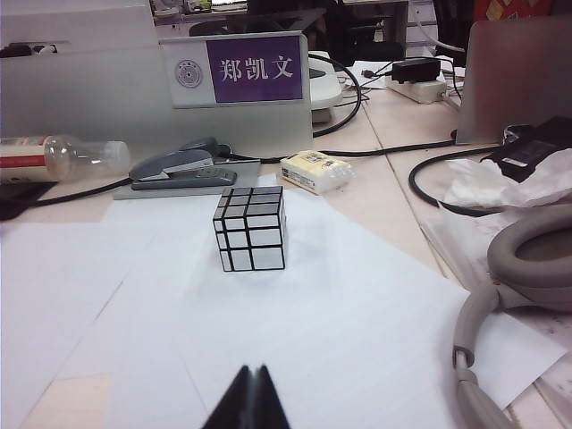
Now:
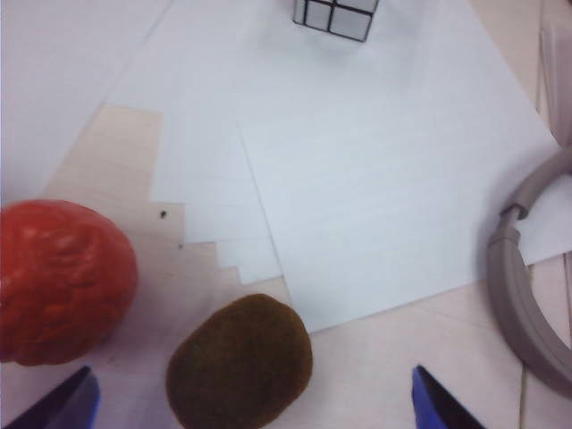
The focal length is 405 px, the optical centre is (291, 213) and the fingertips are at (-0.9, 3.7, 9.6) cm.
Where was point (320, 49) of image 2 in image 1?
[248, 284]
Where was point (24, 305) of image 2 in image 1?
out of view
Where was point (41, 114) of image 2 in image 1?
out of view
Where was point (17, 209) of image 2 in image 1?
out of view
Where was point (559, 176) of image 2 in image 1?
[486, 316]
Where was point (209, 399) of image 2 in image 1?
out of view
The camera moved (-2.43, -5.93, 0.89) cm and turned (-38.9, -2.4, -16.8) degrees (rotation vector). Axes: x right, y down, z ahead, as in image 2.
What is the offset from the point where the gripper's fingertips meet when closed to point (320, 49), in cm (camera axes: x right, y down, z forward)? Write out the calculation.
Match in image 1: (248, 284)
Lens distortion: small
With the camera's turn undone = (248, 284) rotated by (38.9, 2.4, 16.8) degrees = (285, -22)
Shift in y = -22 - 49 = -71 px
Pixels from centre = -22 - 213 = -235 px
Depth = (focal length · move down - pixels from centre · move ahead) / shift = (405 · (-5.93) - (-235) · 0.89) / (-71) = (-2401.65 - (-209.15)) / (-71) = -2192.5 / (-71) = 30.9 cm
Right of the camera = (x - centre x) · depth / focal length = (320 - 291) · 30.9 / 405 = 2.2 cm
Down from the camera = (y - centre y) · depth / focal length = (49 - 213) · 30.9 / 405 = -12.5 cm
Offset = (right, down, depth) - fingertips = (2.2, -12.5, 30.9) - (-0.9, 3.7, 9.6) = (3.1, -16.2, 21.3) cm
Is that point where the fingertips would close? no
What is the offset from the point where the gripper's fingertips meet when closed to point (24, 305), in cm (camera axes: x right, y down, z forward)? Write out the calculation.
Match in image 1: out of view, so can't triangulate
Depth ≈ 15.8 cm
Right of the camera = (x - centre x) · depth / focal length = (24 - 291) · 15.8 / 405 = -10.4 cm
Down from the camera = (y - centre y) · depth / focal length = (305 - 213) · 15.8 / 405 = 3.6 cm
Offset = (right, down, depth) - fingertips = (-10.4, 3.6, 15.8) - (-0.9, 3.7, 9.6) = (-9.5, -0.1, 6.2) cm
Is that point where the fingertips would close? no
